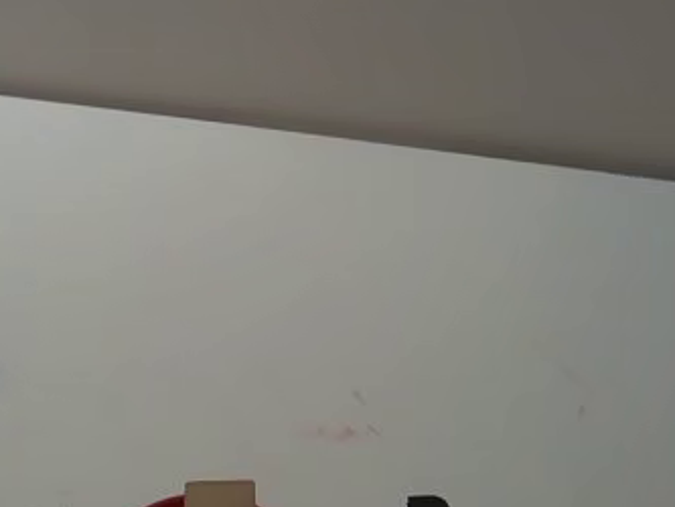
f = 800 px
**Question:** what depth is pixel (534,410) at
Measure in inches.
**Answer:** 11.1 in

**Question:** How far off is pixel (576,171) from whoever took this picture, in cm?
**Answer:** 39.9 cm

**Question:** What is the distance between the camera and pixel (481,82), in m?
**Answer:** 0.387 m

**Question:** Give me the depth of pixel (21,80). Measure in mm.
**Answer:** 415 mm

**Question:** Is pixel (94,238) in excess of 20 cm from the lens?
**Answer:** yes

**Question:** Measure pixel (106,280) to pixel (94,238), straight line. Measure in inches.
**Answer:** 1.1 in

